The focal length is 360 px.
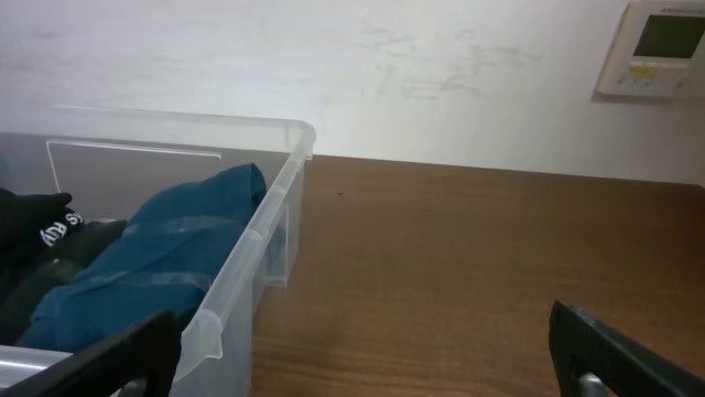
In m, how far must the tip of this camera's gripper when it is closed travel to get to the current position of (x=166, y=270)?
0.21

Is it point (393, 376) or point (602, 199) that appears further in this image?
point (602, 199)

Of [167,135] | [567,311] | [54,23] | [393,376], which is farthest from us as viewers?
[54,23]

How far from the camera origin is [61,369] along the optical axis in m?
0.06

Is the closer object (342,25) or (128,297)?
(128,297)

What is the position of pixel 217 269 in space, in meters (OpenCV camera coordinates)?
(-0.096, 0.053, 0.260)

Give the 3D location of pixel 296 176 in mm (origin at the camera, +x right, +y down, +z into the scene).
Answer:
(-41, -16, 283)

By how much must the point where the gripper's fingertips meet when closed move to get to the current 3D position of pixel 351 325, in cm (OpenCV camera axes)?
(0.3, 7.7, 21.7)

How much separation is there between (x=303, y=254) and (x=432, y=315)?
5.93 inches

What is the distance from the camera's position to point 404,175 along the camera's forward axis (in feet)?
1.89

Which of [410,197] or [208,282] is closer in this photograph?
[208,282]

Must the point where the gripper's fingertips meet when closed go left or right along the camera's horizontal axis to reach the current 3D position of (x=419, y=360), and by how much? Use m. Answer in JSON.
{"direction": "right", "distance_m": 0.056}

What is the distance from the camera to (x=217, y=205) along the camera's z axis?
1.008 feet

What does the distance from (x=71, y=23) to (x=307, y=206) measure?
1.592ft

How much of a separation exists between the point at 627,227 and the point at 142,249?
56.7cm

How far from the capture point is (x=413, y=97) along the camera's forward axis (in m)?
0.57

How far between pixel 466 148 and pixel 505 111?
0.08 metres

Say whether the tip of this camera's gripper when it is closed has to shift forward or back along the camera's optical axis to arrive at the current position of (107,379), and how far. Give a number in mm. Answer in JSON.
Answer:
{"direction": "back", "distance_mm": 29}

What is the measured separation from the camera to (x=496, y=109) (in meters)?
0.57

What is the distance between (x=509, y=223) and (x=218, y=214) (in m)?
0.36

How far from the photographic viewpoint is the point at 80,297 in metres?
0.23

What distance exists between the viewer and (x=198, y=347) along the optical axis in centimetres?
13.3

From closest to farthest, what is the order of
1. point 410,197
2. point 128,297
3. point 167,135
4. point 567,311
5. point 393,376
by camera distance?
point 567,311 < point 128,297 < point 393,376 < point 167,135 < point 410,197

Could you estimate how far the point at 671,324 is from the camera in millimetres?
331

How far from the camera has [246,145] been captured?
36.1 cm

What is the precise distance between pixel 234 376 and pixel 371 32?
0.48 meters

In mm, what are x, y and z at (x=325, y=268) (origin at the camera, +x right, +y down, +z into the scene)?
(-25, 75, 375)
